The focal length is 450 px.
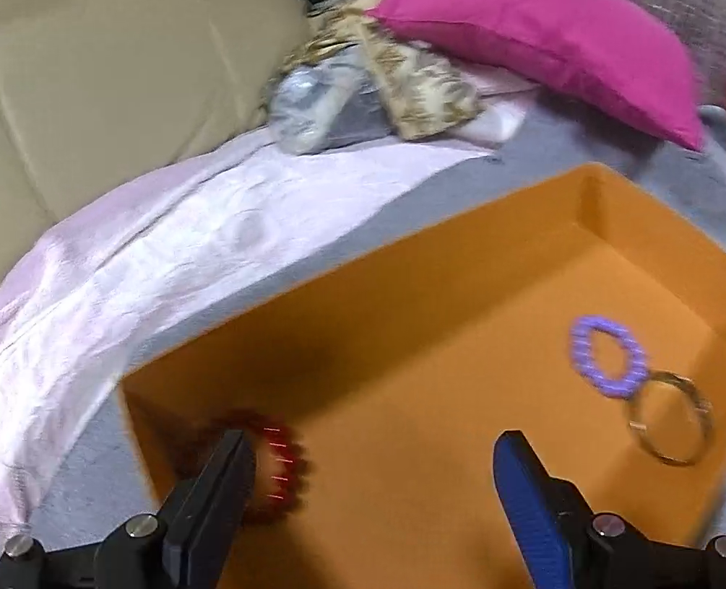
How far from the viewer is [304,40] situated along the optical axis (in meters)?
0.54

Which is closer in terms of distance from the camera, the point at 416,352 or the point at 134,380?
the point at 134,380

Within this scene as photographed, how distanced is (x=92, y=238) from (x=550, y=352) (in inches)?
14.69

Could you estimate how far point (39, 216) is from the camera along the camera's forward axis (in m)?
0.31

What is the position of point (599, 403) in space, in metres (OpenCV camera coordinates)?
(0.137, 0.061, 0.226)

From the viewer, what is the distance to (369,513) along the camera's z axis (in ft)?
0.61

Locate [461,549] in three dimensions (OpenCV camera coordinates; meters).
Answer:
(0.045, 0.115, 0.173)

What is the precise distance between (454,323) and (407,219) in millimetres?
110

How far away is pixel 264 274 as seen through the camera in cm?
31.2

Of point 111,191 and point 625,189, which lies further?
point 111,191

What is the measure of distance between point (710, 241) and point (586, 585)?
0.30 metres

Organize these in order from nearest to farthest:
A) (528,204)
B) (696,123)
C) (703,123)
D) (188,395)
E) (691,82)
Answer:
1. (188,395)
2. (528,204)
3. (696,123)
4. (691,82)
5. (703,123)

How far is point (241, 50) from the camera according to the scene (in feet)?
1.53

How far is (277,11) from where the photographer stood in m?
0.51

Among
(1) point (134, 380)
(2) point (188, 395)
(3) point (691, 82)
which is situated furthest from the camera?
(3) point (691, 82)

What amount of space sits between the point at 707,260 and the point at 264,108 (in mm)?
494

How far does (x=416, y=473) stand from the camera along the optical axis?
20.1 centimetres

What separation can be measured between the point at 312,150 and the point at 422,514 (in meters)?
0.39

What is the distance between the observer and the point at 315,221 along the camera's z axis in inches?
14.14

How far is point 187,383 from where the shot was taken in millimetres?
199

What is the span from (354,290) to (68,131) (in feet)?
1.06

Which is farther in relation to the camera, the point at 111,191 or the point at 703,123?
the point at 703,123

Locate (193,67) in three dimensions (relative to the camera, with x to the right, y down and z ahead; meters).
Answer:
(-0.187, -0.255, 0.423)
